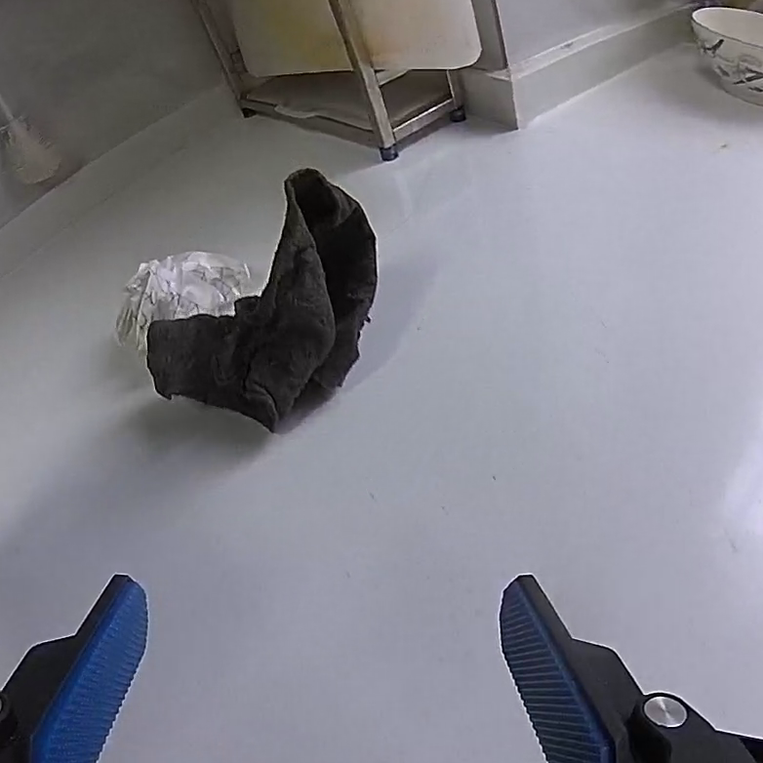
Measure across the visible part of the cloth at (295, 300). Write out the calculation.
Real span ≈ 10.8 cm
Edge pixels: (198, 402), (370, 223)
Apparent span = sqrt((370 - 198)^2 + (402 - 223)^2) = 248 px
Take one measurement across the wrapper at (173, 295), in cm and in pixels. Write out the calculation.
Real span ≈ 7.9 cm
Edge pixels: (114, 325), (242, 262)
Apparent span = sqrt((242 - 114)^2 + (325 - 262)^2) = 143 px
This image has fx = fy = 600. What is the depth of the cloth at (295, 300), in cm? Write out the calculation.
Distance = focal length * real span / apparent span = 600 * 10.8 / 248 = 26.1 cm
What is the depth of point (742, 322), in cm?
22.5
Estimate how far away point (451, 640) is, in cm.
19.3
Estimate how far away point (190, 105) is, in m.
0.48
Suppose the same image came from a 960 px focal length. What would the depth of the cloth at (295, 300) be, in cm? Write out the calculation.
Distance = focal length * real span / apparent span = 960 * 10.8 / 248 = 41.8 cm
